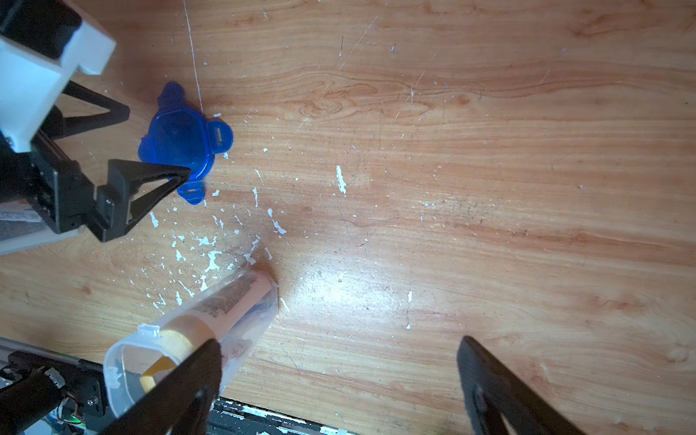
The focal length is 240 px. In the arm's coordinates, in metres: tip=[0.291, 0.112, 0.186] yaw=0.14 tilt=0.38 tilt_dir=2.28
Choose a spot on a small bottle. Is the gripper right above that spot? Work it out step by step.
Small bottle: pixel (230, 313)
Going straight down, the gripper lands at: (376, 238)
Error right in the image ~ -0.123 m
Error up in the image ~ -0.053 m
Image right, in the arm's axes = (cos(yaw), sin(yaw)) = (cos(0.14), sin(0.14)) = (0.990, 0.140)
Image up, in the arm's axes = (-sin(yaw), cos(yaw)) = (-0.140, 0.990)
Move = error right * image right + error up * image up = -0.123 * (0.990, 0.140) + (-0.053) * (-0.140, 0.990) = (-0.114, -0.070) m
Target = tip + move = (0.291, 0.112) + (-0.114, -0.070) = (0.177, 0.042) m
Distance to move = sqrt((-0.114)**2 + (-0.070)**2) = 0.134 m
Lined up (within 0.02 m)? 0.134 >= 0.02, so no
